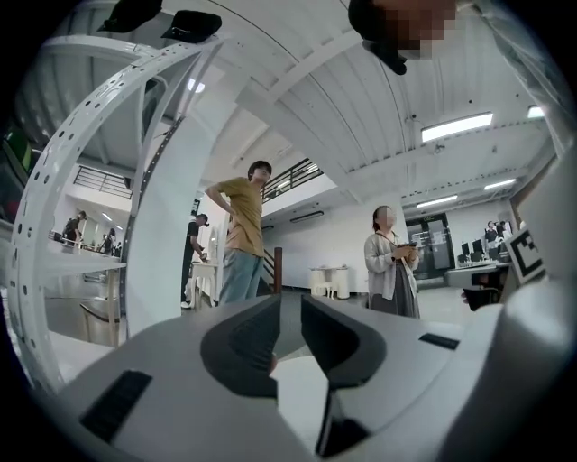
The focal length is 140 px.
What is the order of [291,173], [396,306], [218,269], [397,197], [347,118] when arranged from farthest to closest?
[291,173] > [397,197] > [218,269] > [347,118] > [396,306]

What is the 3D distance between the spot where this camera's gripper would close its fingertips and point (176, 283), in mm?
558

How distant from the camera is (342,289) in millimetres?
3105

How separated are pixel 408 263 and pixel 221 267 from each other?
268.6 centimetres

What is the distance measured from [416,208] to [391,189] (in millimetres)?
1784

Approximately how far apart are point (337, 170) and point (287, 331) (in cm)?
266.9

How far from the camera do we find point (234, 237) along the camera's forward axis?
888 mm

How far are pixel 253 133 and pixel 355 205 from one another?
3823 millimetres

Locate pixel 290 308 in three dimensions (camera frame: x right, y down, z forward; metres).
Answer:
(-0.012, 1.482, 2.382)

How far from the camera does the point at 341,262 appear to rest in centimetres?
354.1

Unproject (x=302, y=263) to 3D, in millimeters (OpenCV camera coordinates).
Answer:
(358, 1080, 4291)

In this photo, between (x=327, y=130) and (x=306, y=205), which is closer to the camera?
(x=327, y=130)

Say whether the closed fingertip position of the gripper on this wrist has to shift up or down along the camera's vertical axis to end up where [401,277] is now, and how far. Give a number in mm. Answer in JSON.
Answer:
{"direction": "down", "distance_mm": 308}

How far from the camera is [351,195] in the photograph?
3402 millimetres

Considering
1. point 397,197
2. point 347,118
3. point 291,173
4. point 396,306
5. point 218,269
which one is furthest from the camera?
point 291,173

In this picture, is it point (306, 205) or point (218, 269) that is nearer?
point (218, 269)

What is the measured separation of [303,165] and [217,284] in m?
3.668

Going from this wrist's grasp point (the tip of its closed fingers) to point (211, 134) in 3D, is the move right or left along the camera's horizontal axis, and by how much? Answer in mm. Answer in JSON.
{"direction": "left", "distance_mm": 454}

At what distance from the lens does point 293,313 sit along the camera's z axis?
6.833ft

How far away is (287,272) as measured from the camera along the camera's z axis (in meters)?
4.605

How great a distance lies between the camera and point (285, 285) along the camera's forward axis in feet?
14.940

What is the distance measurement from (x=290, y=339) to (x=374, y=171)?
2.975m

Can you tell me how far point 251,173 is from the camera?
118.5 centimetres

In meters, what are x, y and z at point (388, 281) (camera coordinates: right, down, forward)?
(0.755, 0.403, 0.894)

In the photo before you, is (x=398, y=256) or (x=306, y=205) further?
(x=306, y=205)

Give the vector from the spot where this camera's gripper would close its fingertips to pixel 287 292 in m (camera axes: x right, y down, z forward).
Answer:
(-0.136, 1.848, 3.810)

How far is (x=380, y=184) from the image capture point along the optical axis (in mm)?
2946
